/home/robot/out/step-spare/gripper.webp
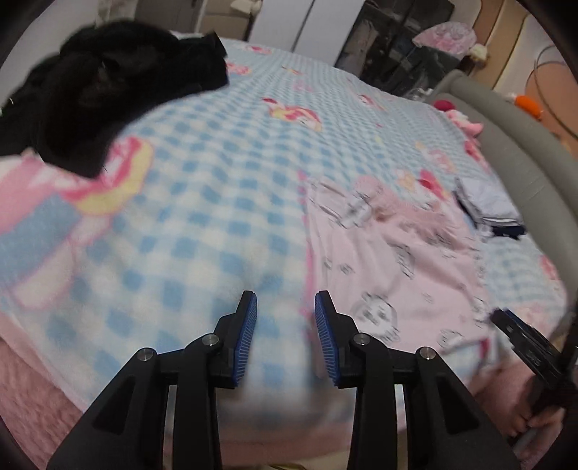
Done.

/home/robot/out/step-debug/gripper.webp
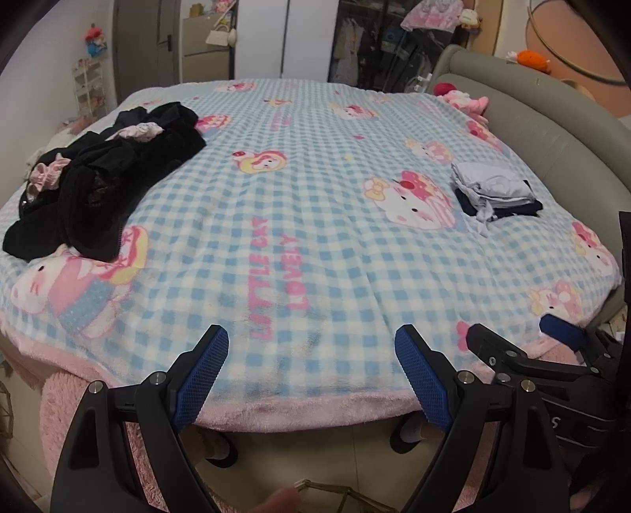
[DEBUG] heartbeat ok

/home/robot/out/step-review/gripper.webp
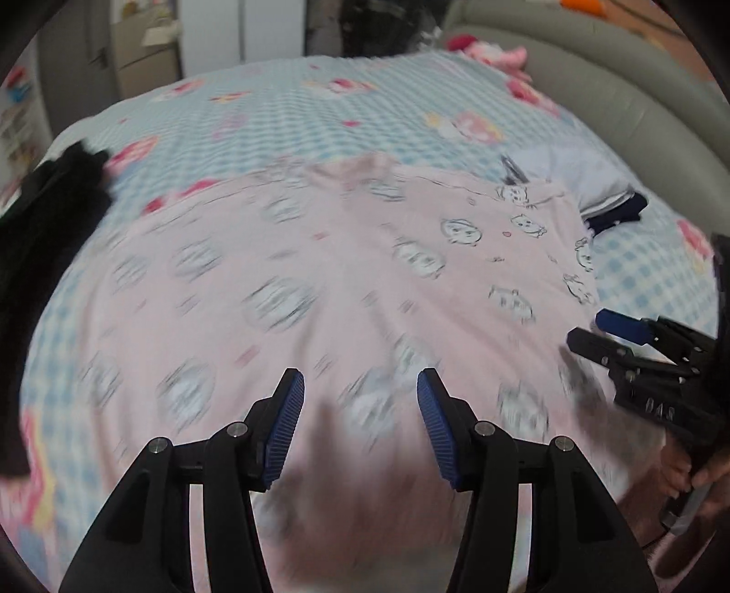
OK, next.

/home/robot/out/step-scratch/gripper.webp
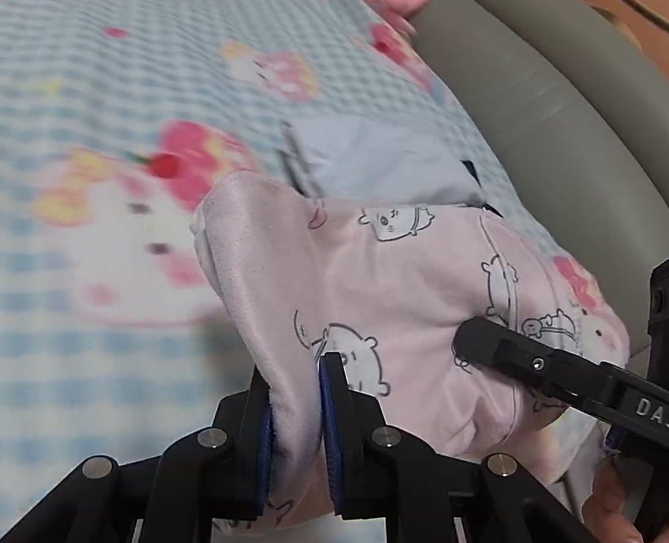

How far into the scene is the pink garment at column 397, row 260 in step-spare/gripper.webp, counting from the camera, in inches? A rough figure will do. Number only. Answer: 7
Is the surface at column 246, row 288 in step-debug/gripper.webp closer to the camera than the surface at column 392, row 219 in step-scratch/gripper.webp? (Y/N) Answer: N
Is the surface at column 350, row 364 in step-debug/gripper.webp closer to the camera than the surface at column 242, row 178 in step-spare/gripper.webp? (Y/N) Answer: N
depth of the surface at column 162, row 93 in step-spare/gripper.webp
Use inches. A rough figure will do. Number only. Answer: 9
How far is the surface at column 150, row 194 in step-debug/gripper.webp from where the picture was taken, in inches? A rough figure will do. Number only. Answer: 13
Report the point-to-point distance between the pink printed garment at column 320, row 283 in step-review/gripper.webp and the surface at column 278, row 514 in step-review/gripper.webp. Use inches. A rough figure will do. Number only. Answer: 6
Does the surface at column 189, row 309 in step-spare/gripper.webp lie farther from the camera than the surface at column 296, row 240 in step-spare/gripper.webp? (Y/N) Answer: N
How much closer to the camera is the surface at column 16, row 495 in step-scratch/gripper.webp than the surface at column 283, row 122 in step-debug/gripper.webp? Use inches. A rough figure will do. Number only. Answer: 21
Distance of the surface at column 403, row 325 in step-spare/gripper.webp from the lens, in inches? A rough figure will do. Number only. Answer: 6
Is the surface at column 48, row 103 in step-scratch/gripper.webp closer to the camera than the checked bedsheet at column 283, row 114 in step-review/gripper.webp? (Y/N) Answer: Y
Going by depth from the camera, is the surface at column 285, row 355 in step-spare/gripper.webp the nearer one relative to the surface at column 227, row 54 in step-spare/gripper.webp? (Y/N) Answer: Y
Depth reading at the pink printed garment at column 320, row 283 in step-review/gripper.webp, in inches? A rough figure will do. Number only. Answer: 8
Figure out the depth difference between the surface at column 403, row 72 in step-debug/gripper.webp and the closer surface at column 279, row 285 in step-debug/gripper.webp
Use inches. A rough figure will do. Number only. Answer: 52
